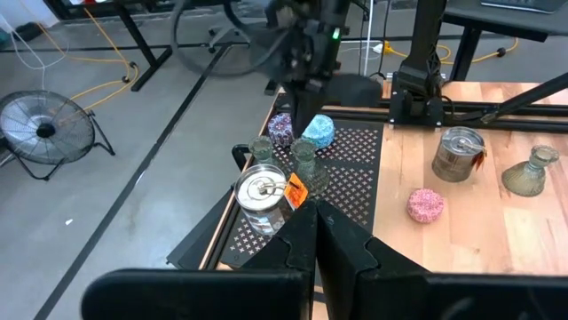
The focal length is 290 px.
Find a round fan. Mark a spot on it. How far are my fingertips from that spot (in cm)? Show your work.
Where the fingertips would meet: pixel (313, 213), depth ≈ 11.0 cm
Round fan: pixel (46, 124), depth ≈ 191.7 cm
Ahead = object depth - fingertip depth = 191.7 - 11.0 = 180.7 cm
Right of the fingertips ≈ -163.1 cm
Down from the fingertips ≈ -27.5 cm
Total distance = sqrt(ahead^2 + right^2 + down^2) = sqrt(180.7^2 + (-163.1)^2 + (-27.5)^2) = 245.0 cm
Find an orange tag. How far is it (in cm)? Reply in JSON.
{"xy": [295, 191], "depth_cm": 41.0}
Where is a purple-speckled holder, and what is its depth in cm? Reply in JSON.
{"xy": [280, 121], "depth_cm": 55.5}
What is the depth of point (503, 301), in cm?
3.5
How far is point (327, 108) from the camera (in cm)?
79.7
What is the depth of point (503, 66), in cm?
203.5
